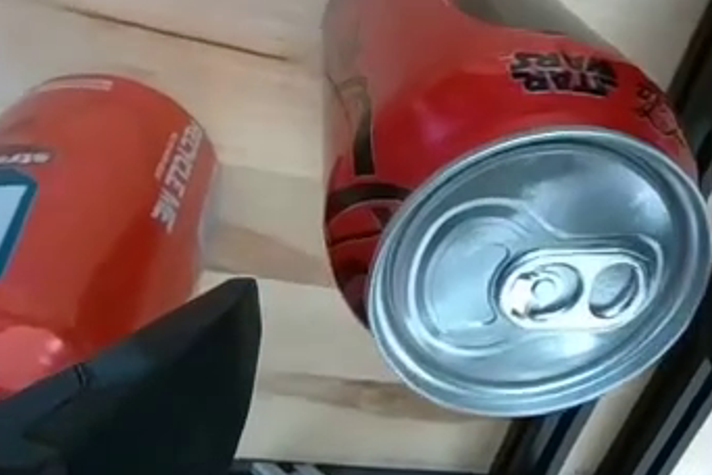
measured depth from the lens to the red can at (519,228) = 9.8 cm.
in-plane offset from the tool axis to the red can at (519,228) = Right 0.2 cm, up 1.7 cm.
